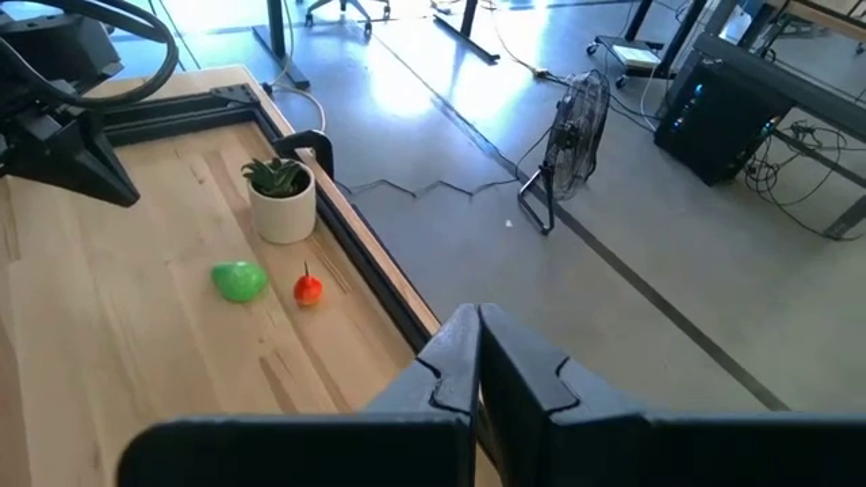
- Is a small rightward camera yaw a good way to centre the green fruit at (x=238, y=276)?
- no
- If this image were a map with north pointing down, which of the white potted plant or the green fruit at (x=238, y=276) would lie further north?
- the green fruit
- When a scanner sweeps this picture from top to bottom, does it reach the white potted plant later than the green fruit at (x=238, y=276)?
- no
